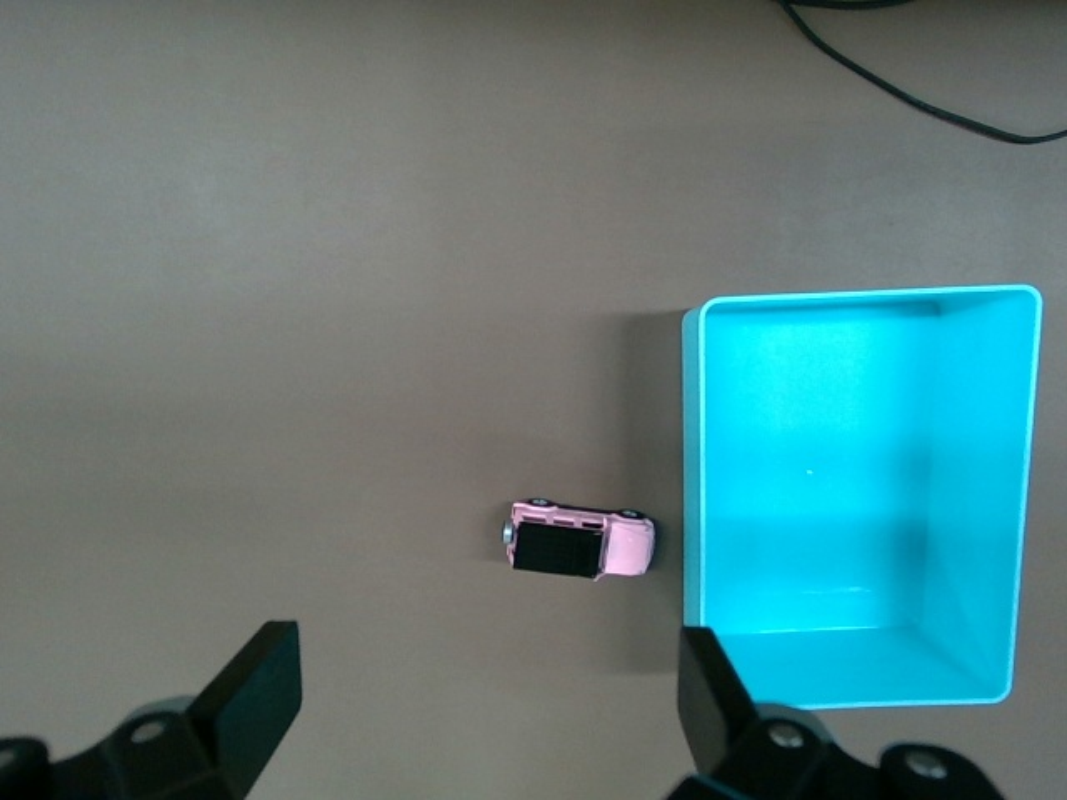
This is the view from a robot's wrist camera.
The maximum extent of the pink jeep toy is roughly 5.1 in.
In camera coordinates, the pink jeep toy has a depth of 20.8 in.
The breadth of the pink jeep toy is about 2.1 in.
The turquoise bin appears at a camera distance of 22.0 in.
